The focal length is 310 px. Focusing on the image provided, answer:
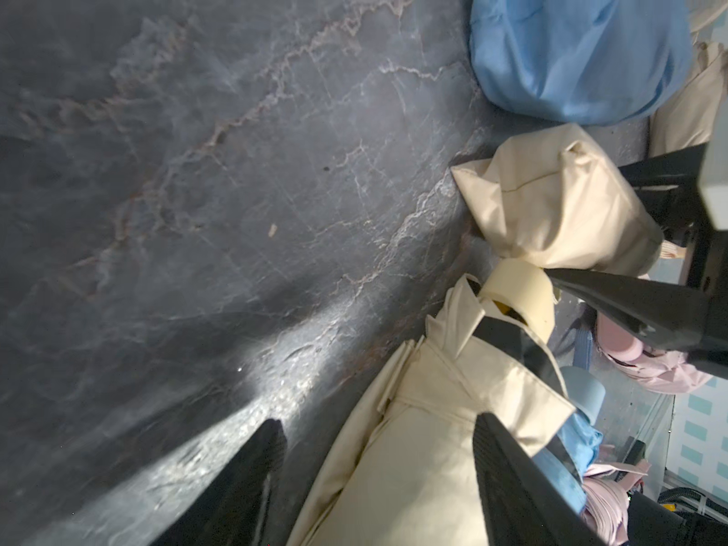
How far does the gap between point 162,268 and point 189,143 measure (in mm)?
33

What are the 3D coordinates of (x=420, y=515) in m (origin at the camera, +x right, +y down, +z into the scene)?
(0.020, 0.078, 0.107)

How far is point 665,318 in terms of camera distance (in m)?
0.14

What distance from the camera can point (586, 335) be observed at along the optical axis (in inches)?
10.19

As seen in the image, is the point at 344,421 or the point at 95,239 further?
the point at 344,421

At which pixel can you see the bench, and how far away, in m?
(171, 236), 0.086 m

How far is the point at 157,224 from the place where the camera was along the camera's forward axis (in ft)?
0.27

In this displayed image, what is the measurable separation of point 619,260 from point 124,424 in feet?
0.71

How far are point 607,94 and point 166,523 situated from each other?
0.780 feet

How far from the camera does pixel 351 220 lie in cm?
11.7

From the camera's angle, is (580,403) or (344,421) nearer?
(344,421)

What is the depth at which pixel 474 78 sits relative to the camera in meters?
0.14

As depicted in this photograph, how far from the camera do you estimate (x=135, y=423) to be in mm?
89

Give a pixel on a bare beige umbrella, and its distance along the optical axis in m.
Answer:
(431, 449), 0.114 m

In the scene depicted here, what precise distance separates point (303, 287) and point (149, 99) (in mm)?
65

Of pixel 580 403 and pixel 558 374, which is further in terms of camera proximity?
pixel 580 403

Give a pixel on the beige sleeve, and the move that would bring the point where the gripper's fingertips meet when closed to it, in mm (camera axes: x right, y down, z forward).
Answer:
(550, 203), offset (80, -77, 37)

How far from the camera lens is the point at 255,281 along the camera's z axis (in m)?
0.10

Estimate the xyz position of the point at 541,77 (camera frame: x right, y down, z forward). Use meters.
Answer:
(0.073, -0.075, 0.120)

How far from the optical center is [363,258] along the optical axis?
123 mm
